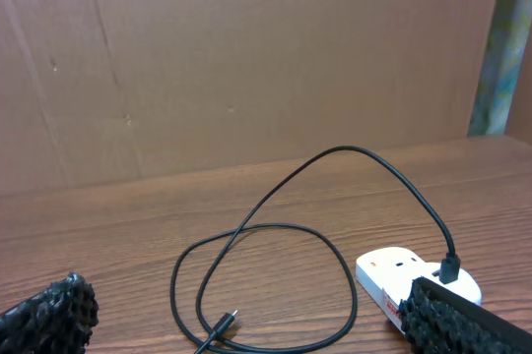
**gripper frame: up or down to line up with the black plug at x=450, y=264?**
Down

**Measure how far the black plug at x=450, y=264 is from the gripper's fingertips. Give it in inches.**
Approx. 8.1 inches

